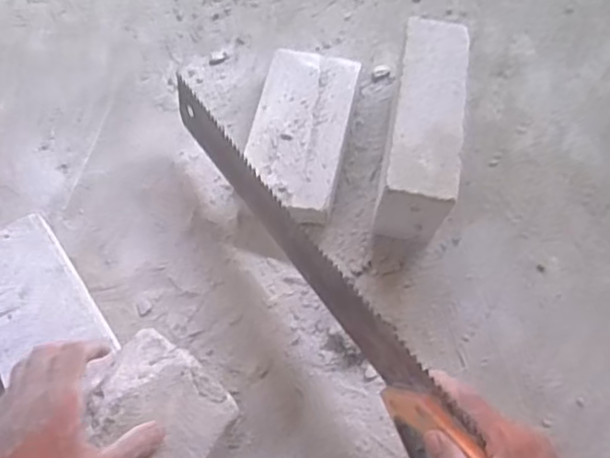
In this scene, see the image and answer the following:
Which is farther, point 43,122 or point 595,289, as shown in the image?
point 43,122

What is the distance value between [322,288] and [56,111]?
404mm

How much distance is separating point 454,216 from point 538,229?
84 millimetres

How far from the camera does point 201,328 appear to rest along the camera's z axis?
61.0 cm

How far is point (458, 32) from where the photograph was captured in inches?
25.13

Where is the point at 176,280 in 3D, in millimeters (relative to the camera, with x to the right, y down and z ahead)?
(-132, 53, 633)

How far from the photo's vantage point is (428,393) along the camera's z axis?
18.40 inches

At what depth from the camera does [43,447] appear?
15.39 inches

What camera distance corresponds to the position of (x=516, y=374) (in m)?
0.58

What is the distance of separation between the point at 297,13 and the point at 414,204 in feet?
1.14

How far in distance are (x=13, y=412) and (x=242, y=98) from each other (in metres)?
0.44

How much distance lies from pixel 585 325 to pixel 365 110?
323mm

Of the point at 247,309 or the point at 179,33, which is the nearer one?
the point at 247,309

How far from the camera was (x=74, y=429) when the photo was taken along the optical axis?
407 mm

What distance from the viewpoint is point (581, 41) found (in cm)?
76.0

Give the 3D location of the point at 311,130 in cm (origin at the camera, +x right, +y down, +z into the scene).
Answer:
(0.6, -10.3, 66.6)

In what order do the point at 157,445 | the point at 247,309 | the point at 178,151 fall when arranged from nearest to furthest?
the point at 157,445 → the point at 247,309 → the point at 178,151

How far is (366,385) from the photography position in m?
0.58

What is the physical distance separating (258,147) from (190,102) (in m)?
0.08

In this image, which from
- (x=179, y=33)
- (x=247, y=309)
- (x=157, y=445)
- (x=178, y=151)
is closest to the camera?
(x=157, y=445)

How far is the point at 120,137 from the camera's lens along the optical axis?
2.328ft

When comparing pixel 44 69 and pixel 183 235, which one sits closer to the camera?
pixel 183 235

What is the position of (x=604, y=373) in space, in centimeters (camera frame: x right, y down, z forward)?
(27.6, 13.4, 58.4)
